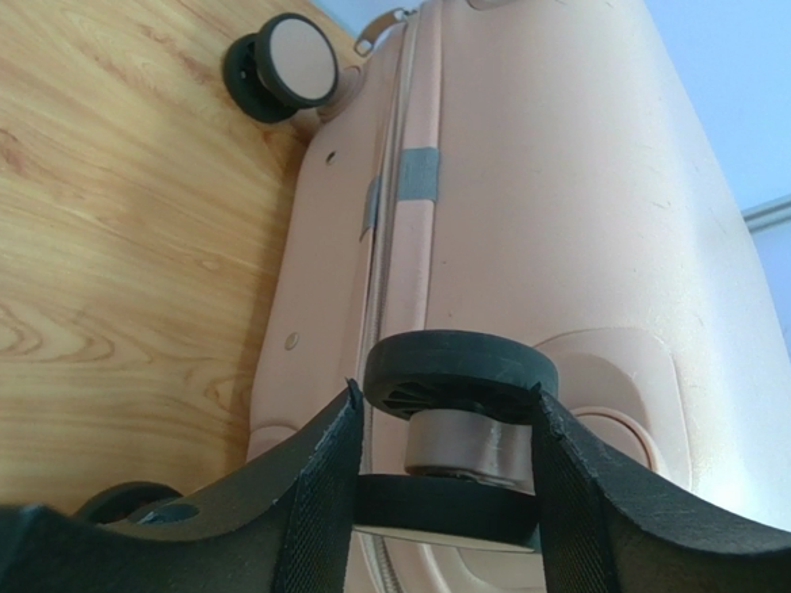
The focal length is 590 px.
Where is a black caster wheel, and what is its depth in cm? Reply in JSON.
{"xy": [281, 64], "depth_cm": 34.5}
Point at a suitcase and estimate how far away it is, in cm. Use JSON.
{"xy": [577, 161], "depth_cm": 24.9}
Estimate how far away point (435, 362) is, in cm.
13.2
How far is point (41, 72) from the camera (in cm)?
26.8
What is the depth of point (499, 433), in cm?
14.2
